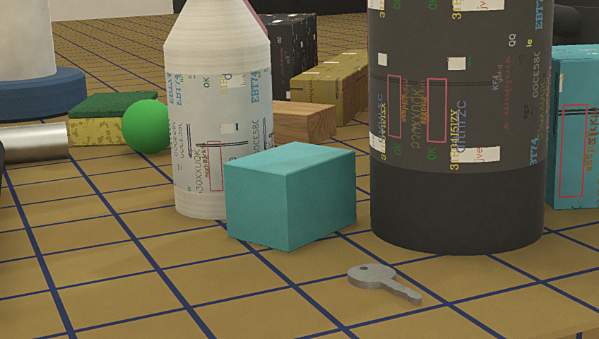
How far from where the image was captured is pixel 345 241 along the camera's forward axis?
0.408 metres

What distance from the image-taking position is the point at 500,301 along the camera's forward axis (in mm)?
333

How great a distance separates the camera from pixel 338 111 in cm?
66.6

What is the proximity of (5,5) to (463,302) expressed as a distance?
554 millimetres

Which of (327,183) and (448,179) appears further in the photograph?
(327,183)

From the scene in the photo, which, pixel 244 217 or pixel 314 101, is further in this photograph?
pixel 314 101

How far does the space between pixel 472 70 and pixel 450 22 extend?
23 millimetres

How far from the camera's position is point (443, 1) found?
1.166 feet

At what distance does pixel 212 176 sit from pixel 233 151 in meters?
0.018

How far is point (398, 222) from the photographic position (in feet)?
1.295

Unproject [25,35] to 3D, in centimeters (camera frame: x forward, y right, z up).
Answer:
(74.5, -24.9, 12.1)

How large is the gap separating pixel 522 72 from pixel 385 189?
85 mm

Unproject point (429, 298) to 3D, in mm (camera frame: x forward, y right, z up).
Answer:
(338, 54, -53)

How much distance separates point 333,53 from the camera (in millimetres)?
1152

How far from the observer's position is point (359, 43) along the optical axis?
1262mm

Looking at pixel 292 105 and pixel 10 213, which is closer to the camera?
pixel 10 213

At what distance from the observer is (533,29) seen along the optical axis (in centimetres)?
36.5
